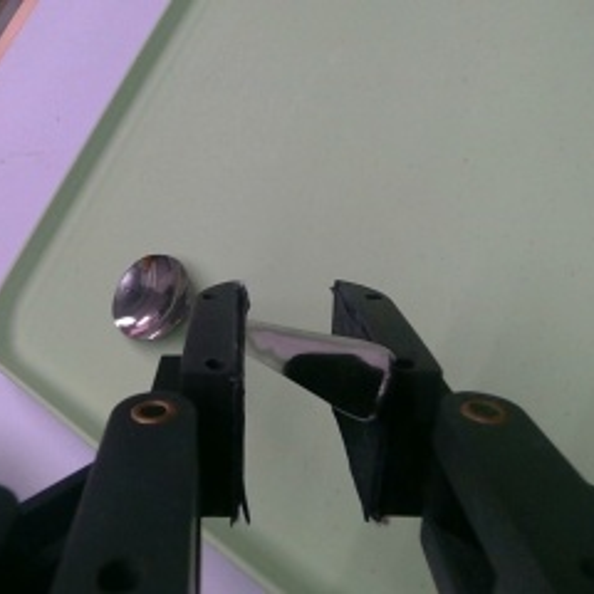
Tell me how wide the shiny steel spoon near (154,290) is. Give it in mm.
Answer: approx. 35 millimeters
